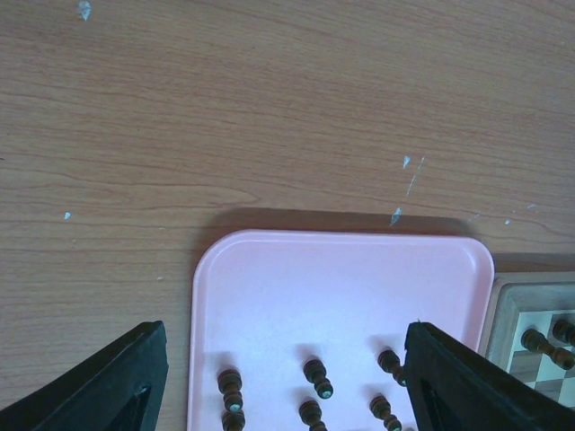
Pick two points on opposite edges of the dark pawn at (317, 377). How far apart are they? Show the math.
Actual span ≈ 2.8 cm
Edges: (309, 361), (328, 398)
Span in pixels = √((328 − 309)² + (398 − 361)²) = 42 px
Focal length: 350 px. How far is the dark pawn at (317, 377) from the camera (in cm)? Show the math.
Distance = focal length × actual span / span in pixels = 350 × 2.8 / 42 = 23.3 cm
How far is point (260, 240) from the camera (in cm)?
22.1
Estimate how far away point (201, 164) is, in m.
0.206
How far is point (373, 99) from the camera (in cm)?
22.5
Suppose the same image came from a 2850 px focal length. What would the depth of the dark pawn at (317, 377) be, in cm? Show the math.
Distance = focal length × actual span / span in pixels = 2850 × 2.8 / 42 = 190.0 cm
